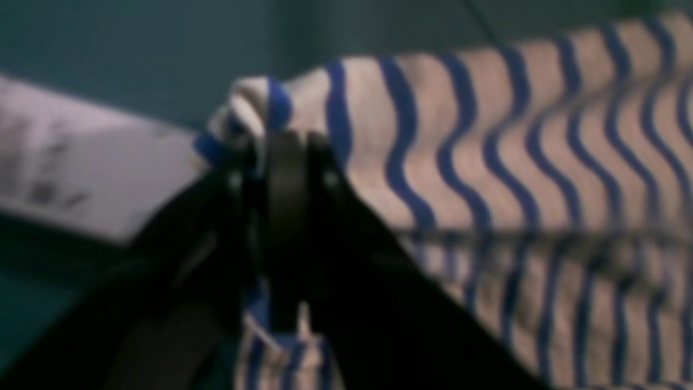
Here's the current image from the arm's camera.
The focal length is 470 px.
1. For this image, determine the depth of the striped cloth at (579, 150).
21 cm
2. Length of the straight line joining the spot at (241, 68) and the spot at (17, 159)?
9 cm
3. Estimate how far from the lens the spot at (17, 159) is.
15 cm
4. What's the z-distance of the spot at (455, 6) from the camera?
20 cm
